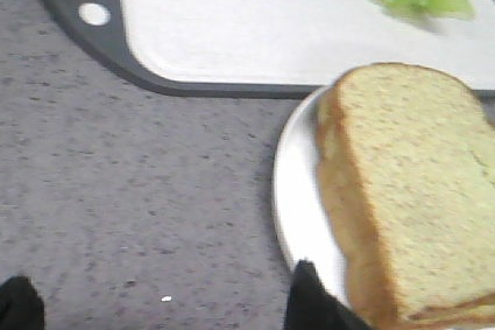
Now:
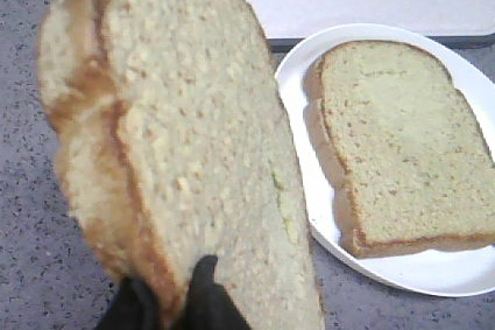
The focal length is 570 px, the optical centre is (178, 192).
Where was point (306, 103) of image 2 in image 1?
[318, 158]
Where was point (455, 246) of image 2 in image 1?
[473, 326]
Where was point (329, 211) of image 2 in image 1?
[339, 283]
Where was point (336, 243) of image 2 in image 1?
hidden
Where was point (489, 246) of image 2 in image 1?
out of view
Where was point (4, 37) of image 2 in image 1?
out of view
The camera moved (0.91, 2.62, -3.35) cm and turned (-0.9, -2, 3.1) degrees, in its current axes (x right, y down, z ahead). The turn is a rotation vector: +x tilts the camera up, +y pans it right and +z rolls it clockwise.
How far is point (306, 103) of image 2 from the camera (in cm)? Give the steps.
Match in image 1: (318, 158)
Lens distortion: small
With the camera's turn undone = (318, 158) rotated by (0.9, 2, -3.1) degrees = (337, 141)
Parallax in y = 141 - 103 = 38 px
Pixels from centre = 141 - 192 = -51 px
Depth = (focal length * move down - pixels from centre * move ahead) / parallax = (570 * 2.62 - (-51) * (-3.35)) / 38 = (1493.4 - 170.85) / 38 = 1322.55 / 38 = 34.8 cm
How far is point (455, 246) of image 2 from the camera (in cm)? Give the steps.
Match in image 1: (473, 326)
Lens distortion: small
With the camera's turn undone = (473, 326) rotated by (0.9, 2, -3.1) degrees = (504, 302)
Parallax in y = 302 - 246 = 56 px
Pixels from centre = 302 - 192 = 110 px
Depth = (focal length * move down - pixels from centre * move ahead) / parallax = (570 * 2.62 - 110 * (-3.35)) / 56 = (1493.4 - (-368.5)) / 56 = 1861.9 / 56 = 33.2 cm
